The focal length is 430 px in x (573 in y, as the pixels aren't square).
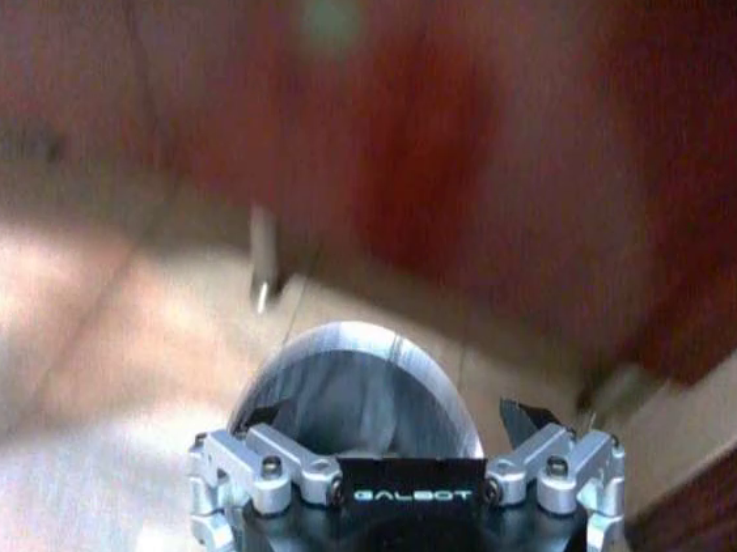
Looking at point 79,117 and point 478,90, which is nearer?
point 478,90

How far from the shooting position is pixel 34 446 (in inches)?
25.79

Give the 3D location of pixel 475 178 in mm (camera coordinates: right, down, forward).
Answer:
(131, -89, 516)

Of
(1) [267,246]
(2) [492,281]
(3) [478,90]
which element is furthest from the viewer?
(1) [267,246]

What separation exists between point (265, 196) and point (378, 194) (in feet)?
0.57

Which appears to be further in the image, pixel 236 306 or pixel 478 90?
pixel 236 306

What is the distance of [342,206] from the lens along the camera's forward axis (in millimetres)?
595

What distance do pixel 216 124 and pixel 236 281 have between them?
0.33 metres

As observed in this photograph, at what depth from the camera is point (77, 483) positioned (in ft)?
2.09

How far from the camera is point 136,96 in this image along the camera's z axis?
582 millimetres

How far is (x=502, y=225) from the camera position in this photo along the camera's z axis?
0.54 m

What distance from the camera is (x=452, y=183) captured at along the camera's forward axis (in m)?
0.53

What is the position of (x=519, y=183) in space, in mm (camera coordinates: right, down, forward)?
(179, -82, 503)

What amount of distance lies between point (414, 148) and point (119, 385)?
0.58 m

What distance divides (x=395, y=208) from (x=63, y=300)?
61.2cm

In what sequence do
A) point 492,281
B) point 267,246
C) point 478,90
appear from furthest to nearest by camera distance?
point 267,246 > point 492,281 > point 478,90

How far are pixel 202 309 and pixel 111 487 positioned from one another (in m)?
0.26

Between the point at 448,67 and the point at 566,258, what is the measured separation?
241 mm

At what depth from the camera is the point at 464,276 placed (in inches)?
23.72

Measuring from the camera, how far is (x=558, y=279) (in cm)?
56.1

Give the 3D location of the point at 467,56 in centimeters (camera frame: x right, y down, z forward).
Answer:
(10.3, -16.9, 43.6)

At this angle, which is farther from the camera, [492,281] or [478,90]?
[492,281]

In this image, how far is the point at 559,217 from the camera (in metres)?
0.51
